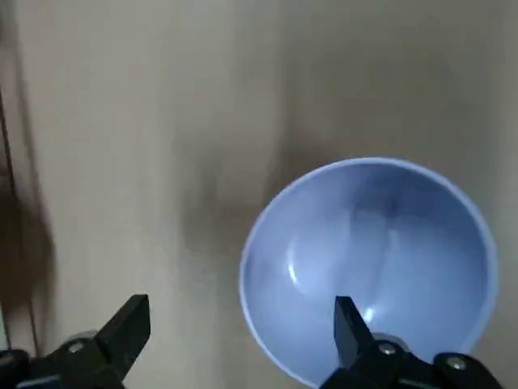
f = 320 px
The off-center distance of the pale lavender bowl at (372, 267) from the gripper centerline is 85 mm to the right.
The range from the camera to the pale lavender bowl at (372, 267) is 218 mm.
